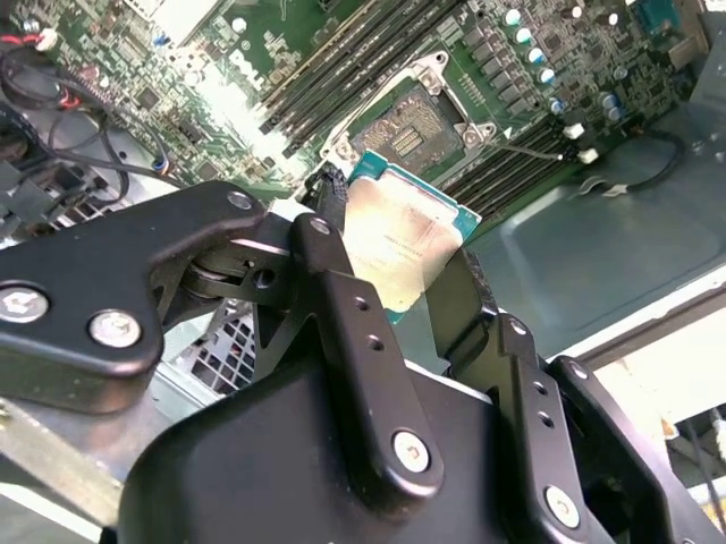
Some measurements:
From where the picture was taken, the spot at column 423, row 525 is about 0.063 m away.
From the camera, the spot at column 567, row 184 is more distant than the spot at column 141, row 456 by 0.256 m.
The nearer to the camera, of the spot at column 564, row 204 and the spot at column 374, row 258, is the spot at column 374, row 258.
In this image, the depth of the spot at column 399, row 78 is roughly 0.283 m.
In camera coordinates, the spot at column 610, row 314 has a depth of 0.207 m.
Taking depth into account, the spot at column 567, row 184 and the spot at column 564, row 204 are 0.018 m apart.
